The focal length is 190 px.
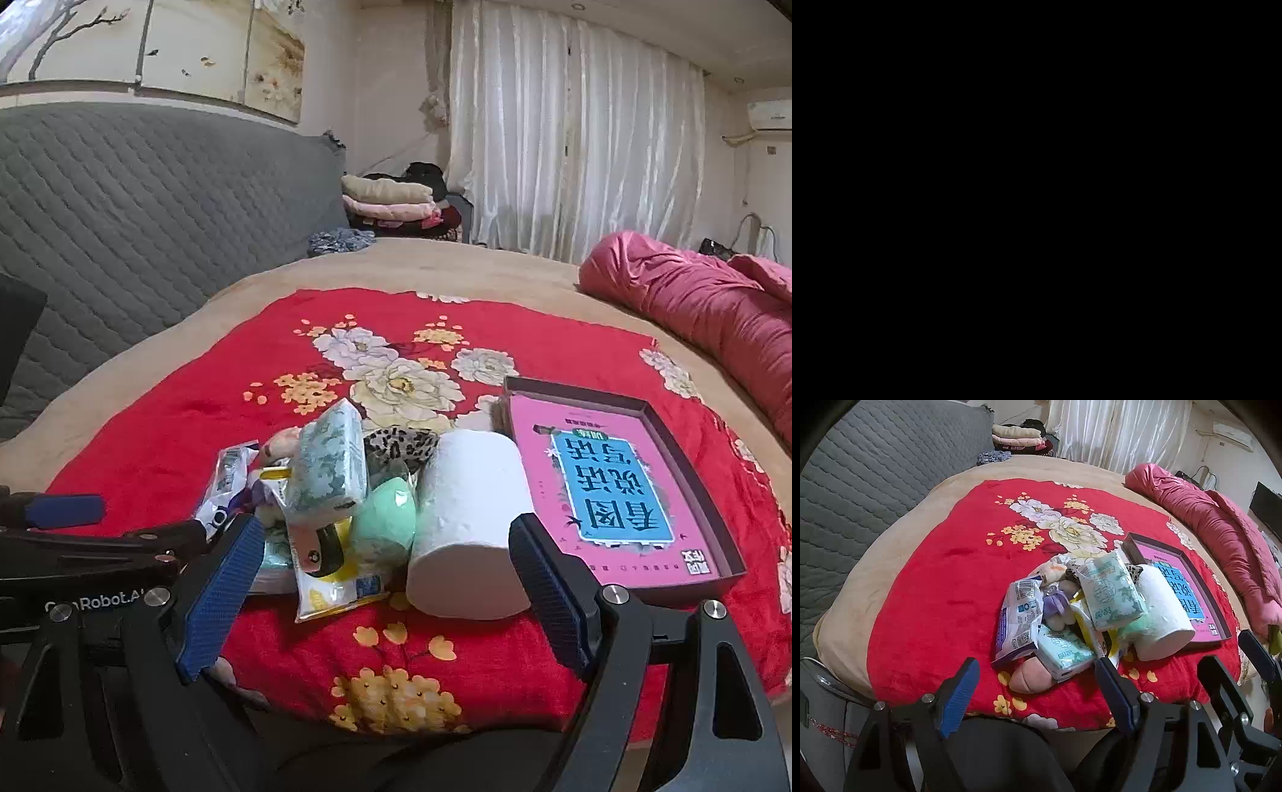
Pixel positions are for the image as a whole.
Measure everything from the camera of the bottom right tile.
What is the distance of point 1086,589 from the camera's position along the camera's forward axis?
7.72 inches

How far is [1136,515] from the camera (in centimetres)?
57.2

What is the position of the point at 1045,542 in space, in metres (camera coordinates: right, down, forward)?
(0.013, -0.141, 0.367)

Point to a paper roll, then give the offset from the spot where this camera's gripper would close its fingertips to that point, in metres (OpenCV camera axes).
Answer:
(1166, 617), offset (0.157, -0.026, 0.059)

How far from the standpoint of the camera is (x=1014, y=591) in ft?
0.717

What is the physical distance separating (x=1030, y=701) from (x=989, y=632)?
0.325 ft

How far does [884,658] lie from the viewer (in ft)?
0.578

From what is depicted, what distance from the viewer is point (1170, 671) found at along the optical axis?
223mm

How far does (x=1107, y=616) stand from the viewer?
17.5 cm

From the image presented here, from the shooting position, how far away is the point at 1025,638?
0.587ft

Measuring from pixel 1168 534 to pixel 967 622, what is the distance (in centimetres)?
74.3

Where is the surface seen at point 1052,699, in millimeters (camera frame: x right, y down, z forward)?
(15, 104, 198)

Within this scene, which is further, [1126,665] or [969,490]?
[969,490]

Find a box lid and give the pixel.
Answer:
[1204,583]

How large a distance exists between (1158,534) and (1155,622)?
521mm

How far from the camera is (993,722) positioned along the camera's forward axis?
0.607 feet

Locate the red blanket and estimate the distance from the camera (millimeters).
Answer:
(927, 593), 246 millimeters

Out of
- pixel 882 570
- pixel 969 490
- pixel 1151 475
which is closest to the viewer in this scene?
pixel 882 570

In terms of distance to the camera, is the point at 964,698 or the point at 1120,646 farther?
the point at 1120,646

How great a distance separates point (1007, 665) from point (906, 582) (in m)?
0.215
